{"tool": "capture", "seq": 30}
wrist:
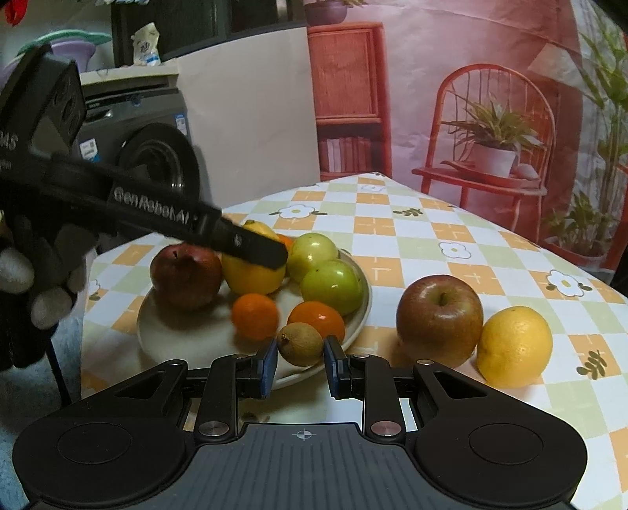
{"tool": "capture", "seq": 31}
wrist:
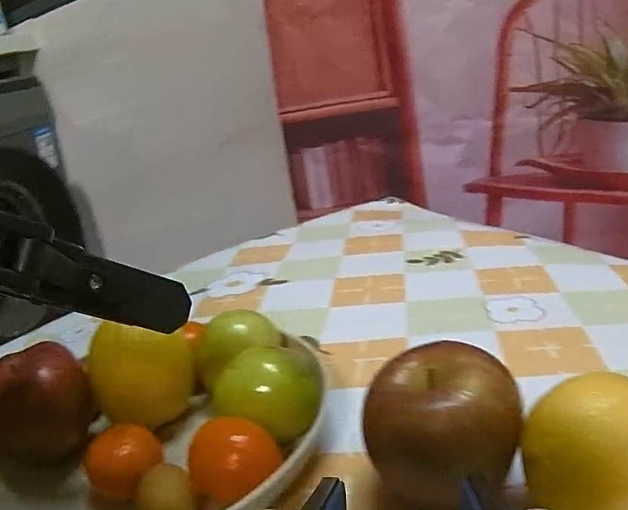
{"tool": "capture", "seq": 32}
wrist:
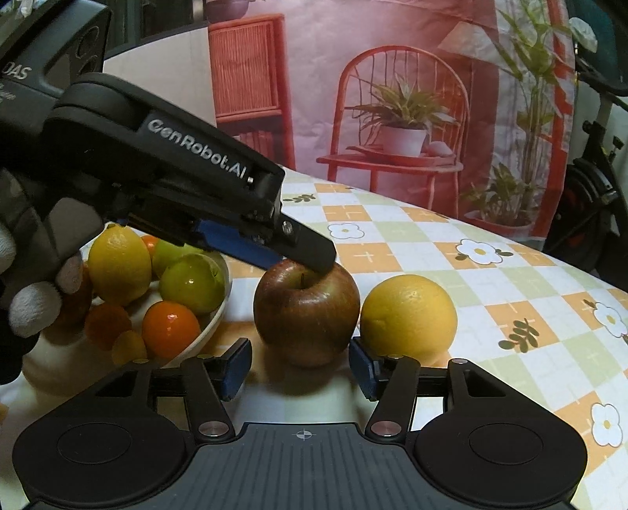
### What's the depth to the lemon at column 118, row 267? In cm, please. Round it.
19 cm

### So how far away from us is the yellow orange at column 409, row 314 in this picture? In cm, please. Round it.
14 cm

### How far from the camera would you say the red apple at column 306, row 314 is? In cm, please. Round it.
14 cm

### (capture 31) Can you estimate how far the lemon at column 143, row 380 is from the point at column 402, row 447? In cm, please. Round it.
14 cm

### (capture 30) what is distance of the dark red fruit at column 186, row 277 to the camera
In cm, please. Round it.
22 cm

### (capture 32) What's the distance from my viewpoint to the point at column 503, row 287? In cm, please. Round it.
23 cm

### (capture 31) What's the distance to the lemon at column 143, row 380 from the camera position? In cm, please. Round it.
26 cm

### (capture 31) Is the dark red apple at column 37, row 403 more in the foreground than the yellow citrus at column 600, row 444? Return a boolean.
false

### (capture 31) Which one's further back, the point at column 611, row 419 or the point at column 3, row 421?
the point at column 3, row 421

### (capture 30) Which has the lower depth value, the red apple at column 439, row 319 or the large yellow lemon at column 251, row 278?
the red apple

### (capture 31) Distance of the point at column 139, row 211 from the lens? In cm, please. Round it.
131 cm

